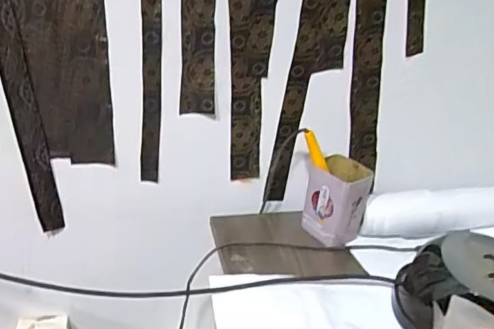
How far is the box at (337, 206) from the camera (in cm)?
74.8
